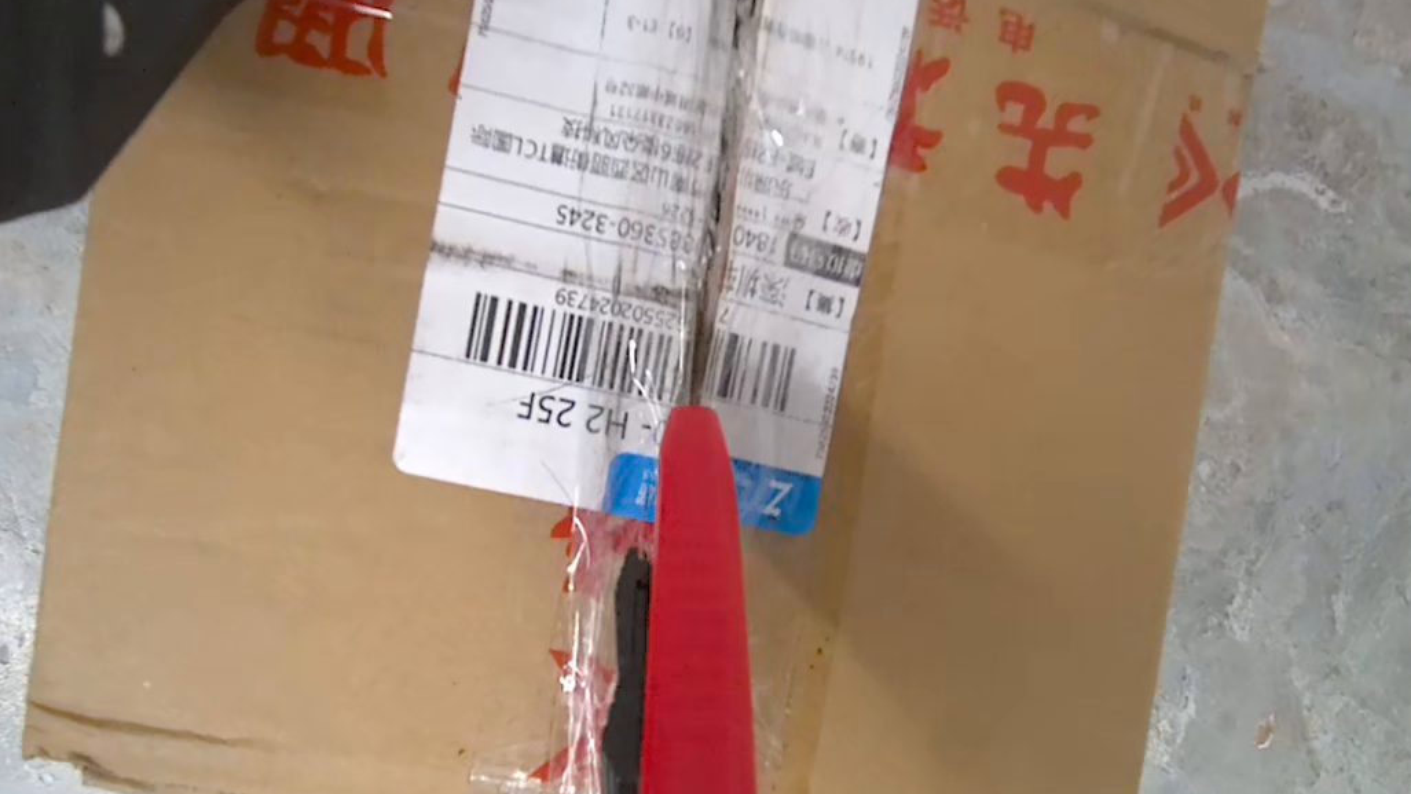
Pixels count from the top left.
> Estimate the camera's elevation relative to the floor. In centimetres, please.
29.4
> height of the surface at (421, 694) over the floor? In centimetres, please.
12.9
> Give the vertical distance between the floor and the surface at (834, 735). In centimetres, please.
12.8
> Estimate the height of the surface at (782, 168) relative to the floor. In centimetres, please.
13.2
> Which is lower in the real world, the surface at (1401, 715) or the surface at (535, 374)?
surface at (1401, 715)
